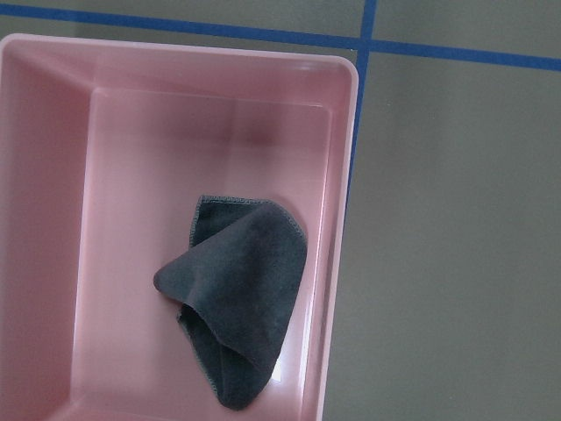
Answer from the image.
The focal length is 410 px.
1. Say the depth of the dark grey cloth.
32.3 cm
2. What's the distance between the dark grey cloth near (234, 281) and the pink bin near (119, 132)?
17.7 cm
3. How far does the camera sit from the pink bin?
37.3 cm
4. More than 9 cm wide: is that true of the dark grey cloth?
Yes
